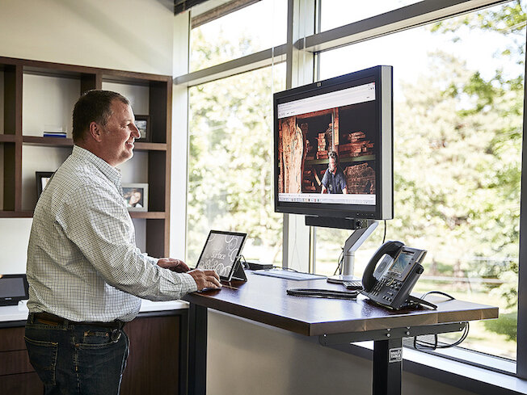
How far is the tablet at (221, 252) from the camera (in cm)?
248.0
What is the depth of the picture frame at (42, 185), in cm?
377.5
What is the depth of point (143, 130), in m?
4.07
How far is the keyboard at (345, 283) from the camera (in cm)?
233.4
